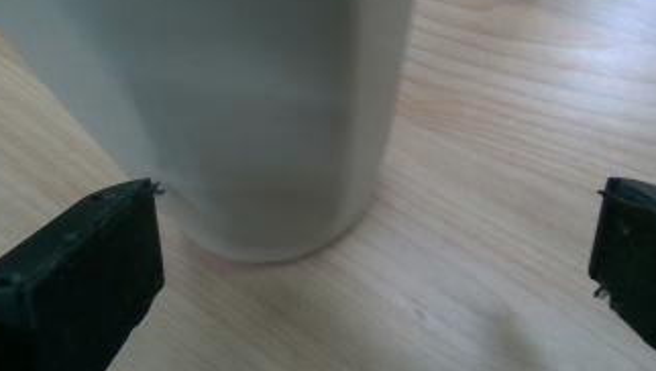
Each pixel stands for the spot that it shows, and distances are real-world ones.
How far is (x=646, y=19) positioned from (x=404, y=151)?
0.13 metres

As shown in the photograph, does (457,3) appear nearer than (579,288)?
No

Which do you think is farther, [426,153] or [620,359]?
[426,153]

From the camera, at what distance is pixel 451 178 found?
0.480 ft

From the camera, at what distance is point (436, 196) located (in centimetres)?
14.3

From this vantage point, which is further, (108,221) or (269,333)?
(269,333)

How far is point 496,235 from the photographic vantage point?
134mm

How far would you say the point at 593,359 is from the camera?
0.11m

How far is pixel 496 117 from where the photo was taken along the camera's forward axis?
15.8 centimetres

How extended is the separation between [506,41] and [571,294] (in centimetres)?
10.6

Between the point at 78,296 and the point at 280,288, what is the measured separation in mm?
71

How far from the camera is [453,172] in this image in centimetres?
14.8

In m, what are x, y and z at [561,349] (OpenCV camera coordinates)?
(0.061, 0.043, 0.116)

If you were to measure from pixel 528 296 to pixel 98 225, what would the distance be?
0.359ft

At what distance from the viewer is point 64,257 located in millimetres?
63

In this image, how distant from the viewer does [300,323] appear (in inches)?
4.92

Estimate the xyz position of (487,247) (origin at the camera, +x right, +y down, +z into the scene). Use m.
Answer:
(0.048, 0.019, 0.132)

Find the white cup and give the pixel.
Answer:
(212, 74)
